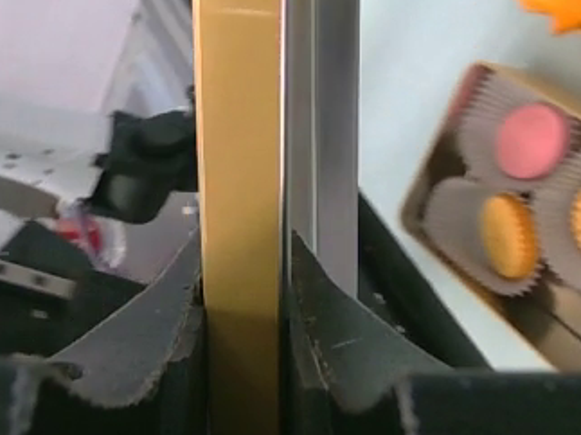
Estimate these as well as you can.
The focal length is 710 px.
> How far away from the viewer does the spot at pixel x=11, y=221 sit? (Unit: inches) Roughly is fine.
18 in
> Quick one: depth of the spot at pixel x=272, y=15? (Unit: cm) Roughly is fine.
9 cm
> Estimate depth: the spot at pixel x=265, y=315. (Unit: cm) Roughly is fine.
10 cm
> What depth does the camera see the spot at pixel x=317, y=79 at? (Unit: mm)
199 mm
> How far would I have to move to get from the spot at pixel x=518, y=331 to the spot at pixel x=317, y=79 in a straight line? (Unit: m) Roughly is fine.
0.25 m
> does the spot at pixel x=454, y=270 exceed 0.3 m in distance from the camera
Yes
